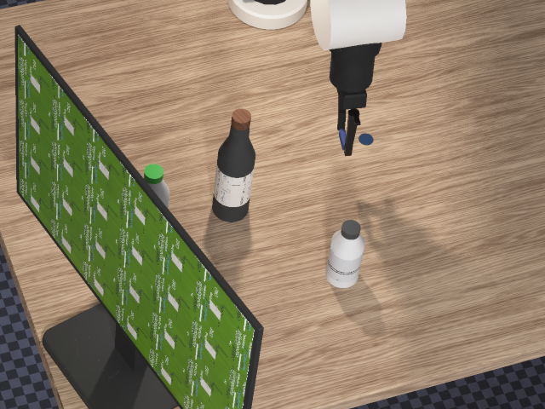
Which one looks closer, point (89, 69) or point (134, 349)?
point (134, 349)

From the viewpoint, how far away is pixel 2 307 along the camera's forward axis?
162.37 inches

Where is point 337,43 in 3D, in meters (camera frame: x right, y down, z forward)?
(0.097, -0.240, 3.005)

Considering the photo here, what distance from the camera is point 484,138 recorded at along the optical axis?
136.05 inches

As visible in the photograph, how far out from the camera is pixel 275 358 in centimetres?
313.4

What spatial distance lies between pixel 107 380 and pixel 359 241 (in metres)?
0.450

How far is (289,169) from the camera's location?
3.372 meters

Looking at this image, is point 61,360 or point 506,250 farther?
point 506,250

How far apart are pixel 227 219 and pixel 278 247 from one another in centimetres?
9.6

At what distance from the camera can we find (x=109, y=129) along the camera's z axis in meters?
3.391

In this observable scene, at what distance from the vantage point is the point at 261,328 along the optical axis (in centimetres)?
258.6

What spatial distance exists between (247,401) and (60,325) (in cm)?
50.8

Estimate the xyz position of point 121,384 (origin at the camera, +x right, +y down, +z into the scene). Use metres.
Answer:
(-0.230, 0.274, 3.066)

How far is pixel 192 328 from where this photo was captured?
277.6 centimetres

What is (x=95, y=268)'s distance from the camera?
3.004 m

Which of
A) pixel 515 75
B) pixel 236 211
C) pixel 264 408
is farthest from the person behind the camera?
pixel 515 75

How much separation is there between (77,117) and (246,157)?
438 mm
